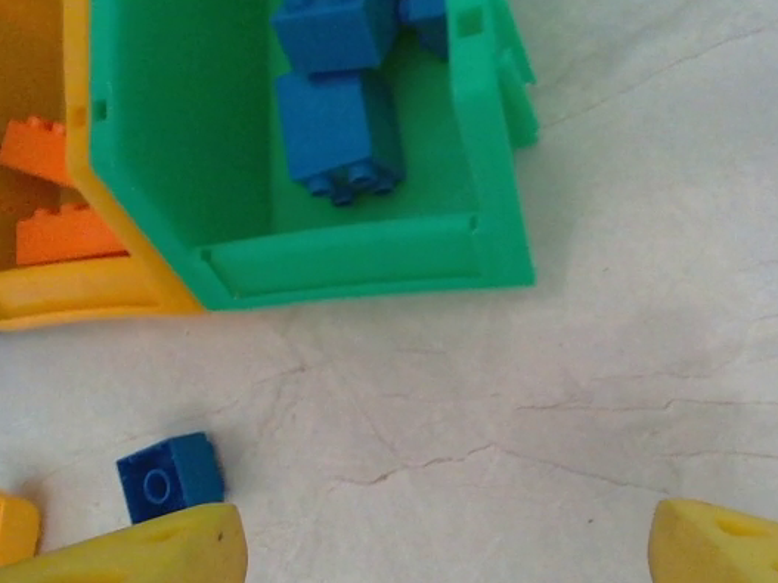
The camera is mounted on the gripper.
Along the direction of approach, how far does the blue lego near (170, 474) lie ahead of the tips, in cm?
Roughly 11.0cm ahead of the tips.

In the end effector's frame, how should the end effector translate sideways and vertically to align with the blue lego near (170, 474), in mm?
The gripper should go 108mm to the left and 87mm down.

